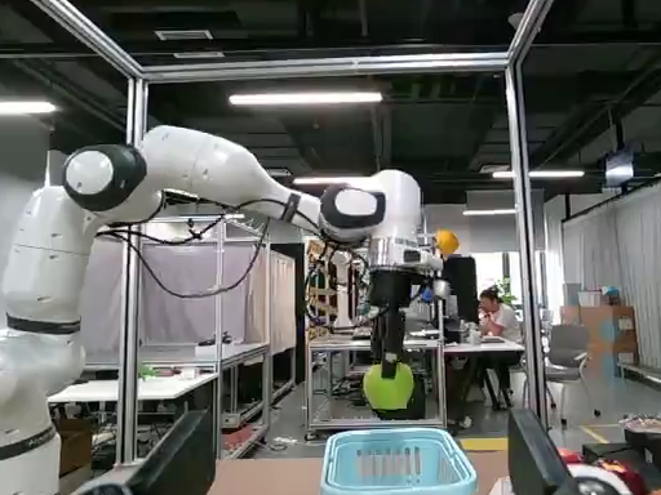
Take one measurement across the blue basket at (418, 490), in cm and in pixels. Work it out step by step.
Actual span ≈ 21.6 cm
Edge pixels: (322, 485), (477, 485)
Span in pixels = 477 - 322 = 155 px
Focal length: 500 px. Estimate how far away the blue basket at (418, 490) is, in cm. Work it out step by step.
Distance from the camera = focal length · actual span / span in pixels = 500 · 21.6 / 155 = 69.7 cm
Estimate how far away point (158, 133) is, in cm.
71.7
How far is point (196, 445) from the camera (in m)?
0.129
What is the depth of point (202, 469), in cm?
13.3
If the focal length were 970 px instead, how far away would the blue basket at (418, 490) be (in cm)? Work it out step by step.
Distance from the camera = focal length · actual span / span in pixels = 970 · 21.6 / 155 = 135.2 cm
